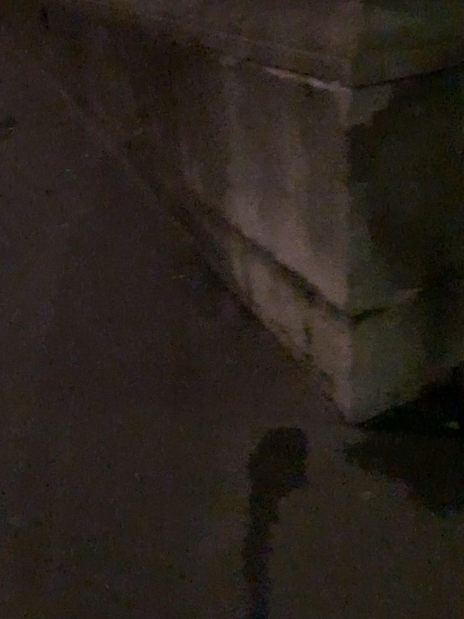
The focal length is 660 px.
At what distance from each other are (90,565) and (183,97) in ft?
4.89

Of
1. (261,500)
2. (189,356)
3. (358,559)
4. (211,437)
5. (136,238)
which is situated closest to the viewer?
(358,559)

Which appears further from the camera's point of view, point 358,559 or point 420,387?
point 420,387

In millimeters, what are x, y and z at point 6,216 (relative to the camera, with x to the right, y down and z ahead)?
(-1020, -422, 2995)

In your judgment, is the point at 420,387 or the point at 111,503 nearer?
the point at 111,503

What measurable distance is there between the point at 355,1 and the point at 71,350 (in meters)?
1.36

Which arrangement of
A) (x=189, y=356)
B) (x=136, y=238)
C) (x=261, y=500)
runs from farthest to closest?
(x=136, y=238) > (x=189, y=356) > (x=261, y=500)

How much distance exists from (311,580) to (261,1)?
1383mm

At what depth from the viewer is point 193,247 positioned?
2.59m

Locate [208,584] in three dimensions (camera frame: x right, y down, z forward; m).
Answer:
(-0.05, 0.59, 1.45)

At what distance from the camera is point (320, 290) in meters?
1.73

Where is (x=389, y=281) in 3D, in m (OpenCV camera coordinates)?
(0.38, -0.07, 1.60)

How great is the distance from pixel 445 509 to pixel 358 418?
32 centimetres

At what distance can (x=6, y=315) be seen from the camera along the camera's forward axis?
7.71 ft

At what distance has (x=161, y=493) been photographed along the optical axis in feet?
5.45

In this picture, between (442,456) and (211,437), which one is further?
(211,437)

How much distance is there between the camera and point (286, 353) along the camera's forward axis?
2.01m

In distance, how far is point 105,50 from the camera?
298 cm

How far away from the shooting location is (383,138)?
4.73 feet

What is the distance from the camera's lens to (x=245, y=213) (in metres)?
2.00

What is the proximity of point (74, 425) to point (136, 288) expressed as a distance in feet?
2.21

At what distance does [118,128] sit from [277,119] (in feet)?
5.50

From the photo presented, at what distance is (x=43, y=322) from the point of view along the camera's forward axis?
2.30 meters
